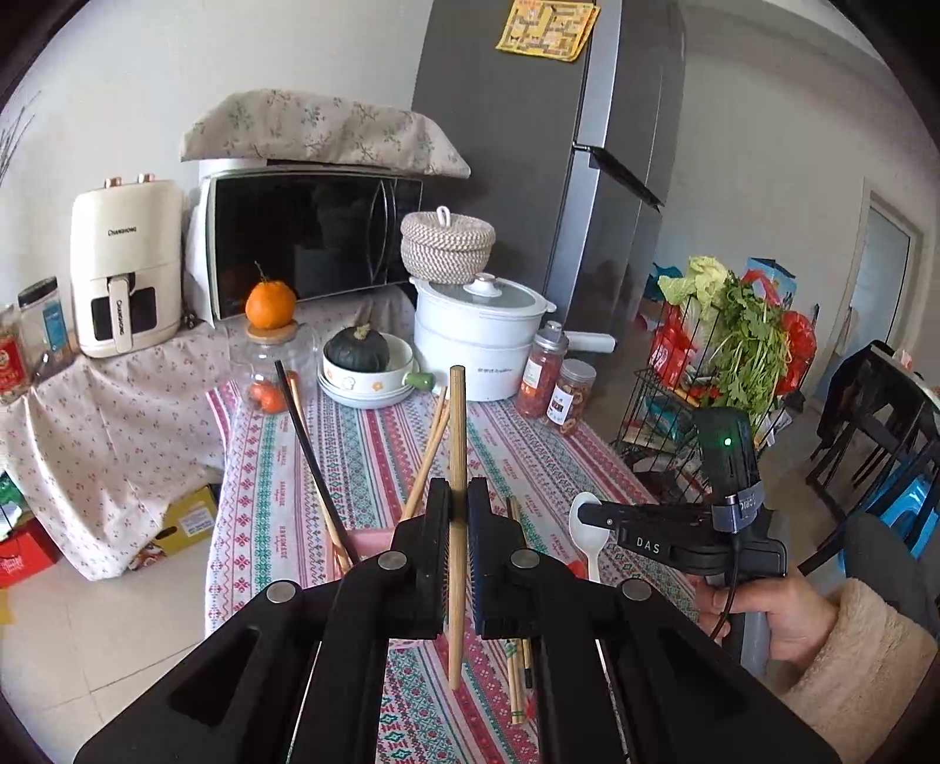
- Do you know how wide the squash at pixel (x=357, y=348) is?
- 104 mm.
- Between the microwave and the wooden chopstick at pixel (x=458, y=375), which is nearer the lens?
- The wooden chopstick.
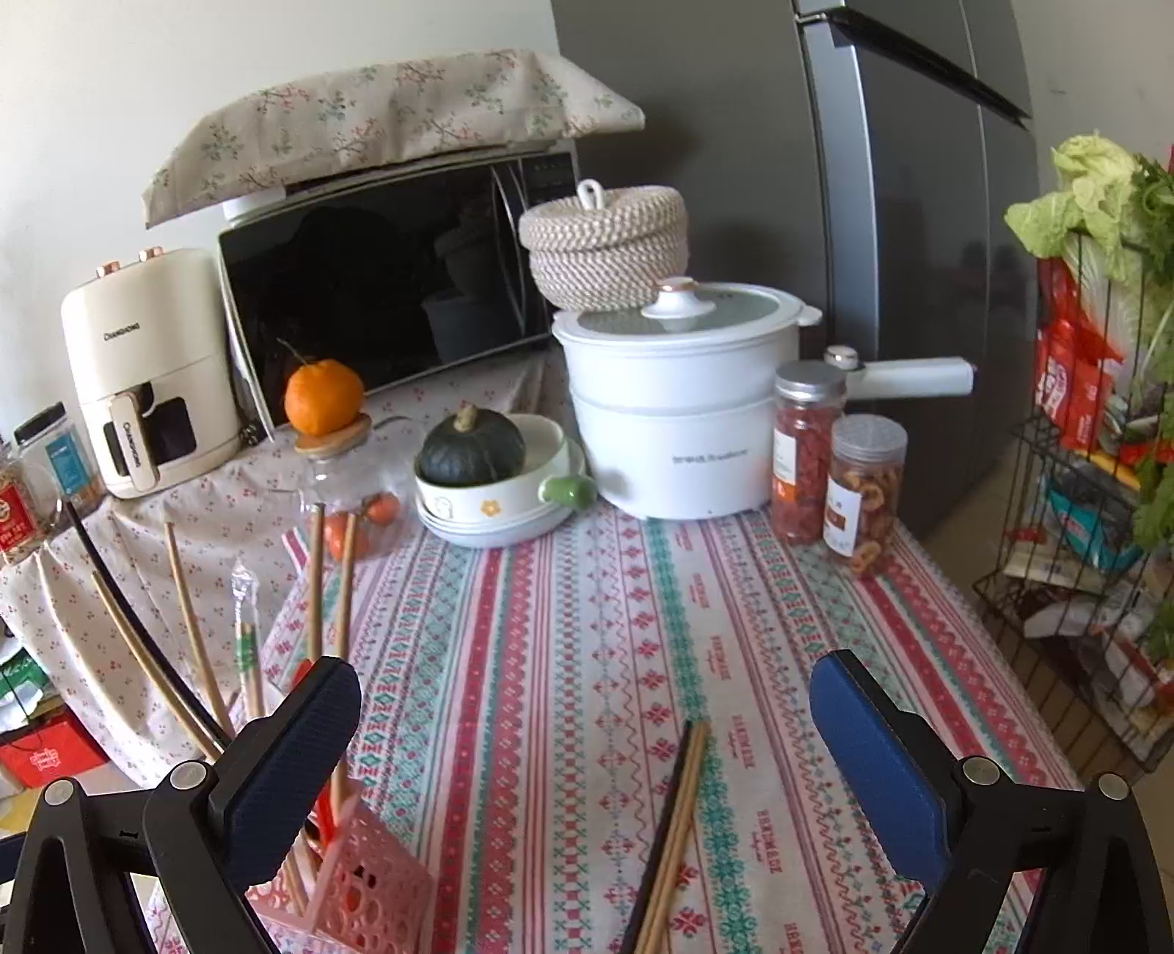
- Do you know how wide the dark squash is?
- 96 mm.
- Between the basket at pixel (x=601, y=249) and the black chopstick at pixel (x=682, y=746), which is nearer the lens?
- The black chopstick.
